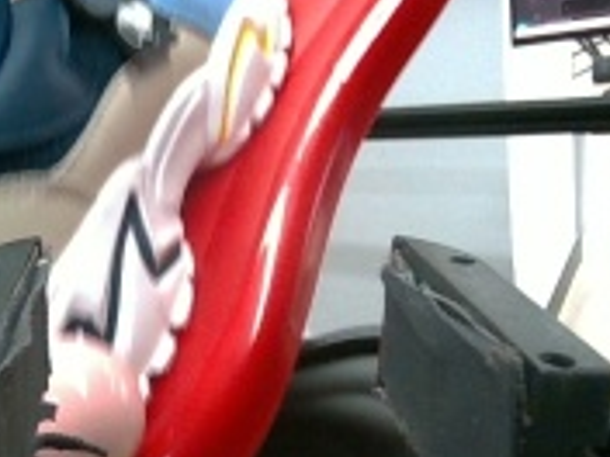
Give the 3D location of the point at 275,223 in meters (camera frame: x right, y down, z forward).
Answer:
(-0.008, -0.001, 0.193)

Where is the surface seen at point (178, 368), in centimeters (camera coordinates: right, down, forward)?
(-2.9, 3.2, 17.0)

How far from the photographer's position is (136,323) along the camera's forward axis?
0.544 ft

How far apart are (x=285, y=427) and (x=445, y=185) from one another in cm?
136.6

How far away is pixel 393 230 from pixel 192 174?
62.77 inches

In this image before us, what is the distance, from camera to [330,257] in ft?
6.18

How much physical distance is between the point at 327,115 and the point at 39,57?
0.08 m

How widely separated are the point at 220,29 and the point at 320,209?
59mm

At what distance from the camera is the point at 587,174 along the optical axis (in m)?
2.23

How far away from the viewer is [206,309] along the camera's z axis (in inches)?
7.07

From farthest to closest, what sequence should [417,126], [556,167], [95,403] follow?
[556,167] → [417,126] → [95,403]

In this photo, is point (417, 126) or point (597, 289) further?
point (597, 289)

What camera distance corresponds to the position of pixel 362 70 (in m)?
0.23

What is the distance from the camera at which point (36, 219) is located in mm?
183

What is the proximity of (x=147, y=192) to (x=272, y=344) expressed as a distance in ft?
0.16

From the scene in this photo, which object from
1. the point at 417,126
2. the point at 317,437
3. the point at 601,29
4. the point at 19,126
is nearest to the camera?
the point at 19,126

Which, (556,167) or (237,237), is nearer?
(237,237)

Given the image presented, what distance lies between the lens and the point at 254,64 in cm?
22.0

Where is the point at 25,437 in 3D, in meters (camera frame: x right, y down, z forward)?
(-0.031, 0.023, 0.079)

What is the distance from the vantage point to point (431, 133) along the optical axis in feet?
3.60

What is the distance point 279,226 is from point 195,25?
0.07 metres

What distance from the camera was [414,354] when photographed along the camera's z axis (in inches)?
3.76
